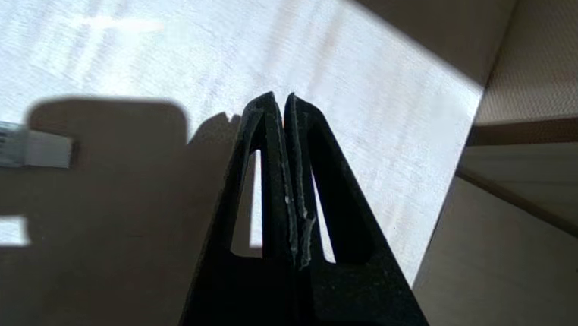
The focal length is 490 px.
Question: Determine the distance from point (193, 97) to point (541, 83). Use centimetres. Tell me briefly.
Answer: Straight-line distance, point (193, 97) to point (541, 83): 12.7cm.

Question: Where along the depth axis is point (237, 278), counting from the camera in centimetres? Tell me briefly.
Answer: Point (237, 278) lies at roughly 8.0cm from the camera.

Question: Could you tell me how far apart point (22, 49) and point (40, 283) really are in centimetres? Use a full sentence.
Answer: A straight line from point (22, 49) to point (40, 283) would be 7.2cm long.

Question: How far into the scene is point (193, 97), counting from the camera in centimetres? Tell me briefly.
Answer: The camera's distance to point (193, 97) comes out to 16.3cm.

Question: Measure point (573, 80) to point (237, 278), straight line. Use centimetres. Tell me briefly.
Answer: Point (573, 80) and point (237, 278) are 14.8cm apart.

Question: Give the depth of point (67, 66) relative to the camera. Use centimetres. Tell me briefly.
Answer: Looking through the camera, point (67, 66) is about 14.7cm away.

